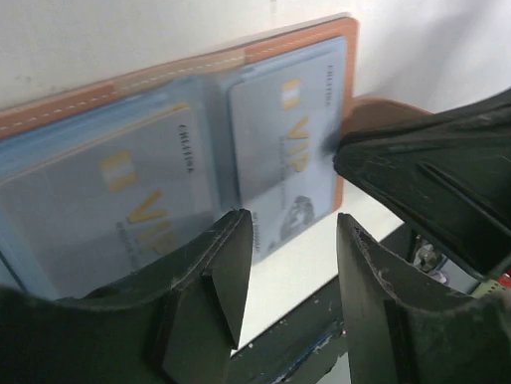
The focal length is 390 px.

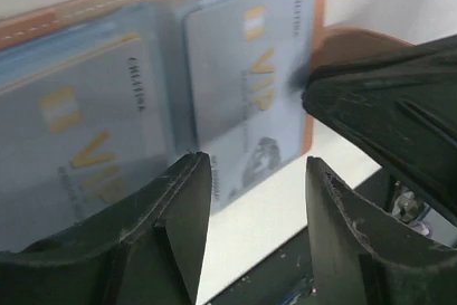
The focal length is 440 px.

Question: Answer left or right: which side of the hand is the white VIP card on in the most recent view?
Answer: left

